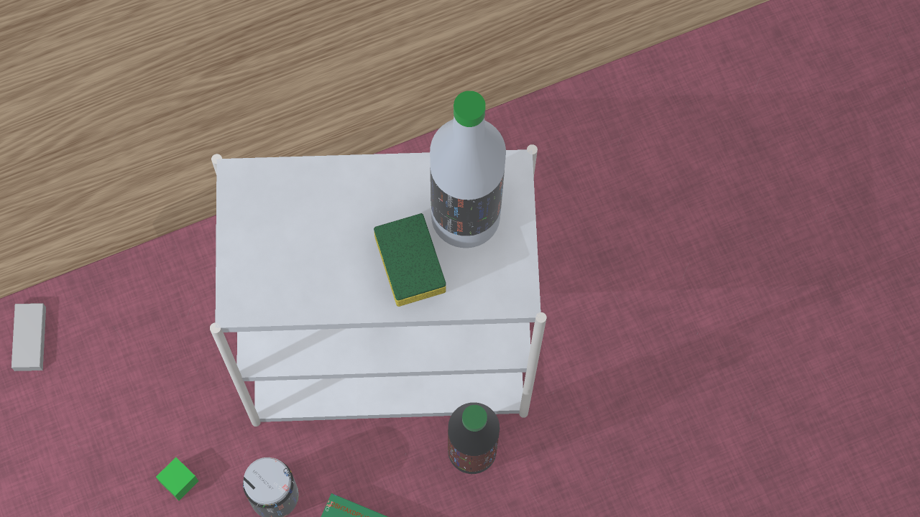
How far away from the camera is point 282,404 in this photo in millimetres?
2296

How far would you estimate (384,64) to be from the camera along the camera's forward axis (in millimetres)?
3325

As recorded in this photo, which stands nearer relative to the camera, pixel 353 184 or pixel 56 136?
pixel 353 184

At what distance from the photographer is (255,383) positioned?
230.5 cm

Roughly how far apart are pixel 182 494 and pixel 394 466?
27.4 cm

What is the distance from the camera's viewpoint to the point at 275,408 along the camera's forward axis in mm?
2294

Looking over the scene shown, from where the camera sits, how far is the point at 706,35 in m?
2.491

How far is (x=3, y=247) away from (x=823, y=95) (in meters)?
1.539

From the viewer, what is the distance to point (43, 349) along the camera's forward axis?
2.332 meters

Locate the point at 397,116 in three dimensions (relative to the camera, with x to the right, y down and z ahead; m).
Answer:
(-0.117, -0.265, 3.290)

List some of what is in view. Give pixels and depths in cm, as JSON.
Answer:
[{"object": "bottle", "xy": [466, 174], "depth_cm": 173.5}, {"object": "block", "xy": [29, 337], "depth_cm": 232.0}]

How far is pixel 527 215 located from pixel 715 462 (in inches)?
21.33

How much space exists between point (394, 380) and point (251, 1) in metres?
1.279

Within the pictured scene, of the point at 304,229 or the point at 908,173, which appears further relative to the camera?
the point at 908,173

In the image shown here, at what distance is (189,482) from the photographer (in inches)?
88.46

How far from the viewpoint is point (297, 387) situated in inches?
90.69

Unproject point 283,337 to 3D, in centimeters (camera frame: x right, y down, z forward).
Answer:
(-21.1, 9.4, 210.8)

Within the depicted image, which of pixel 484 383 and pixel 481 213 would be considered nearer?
pixel 481 213
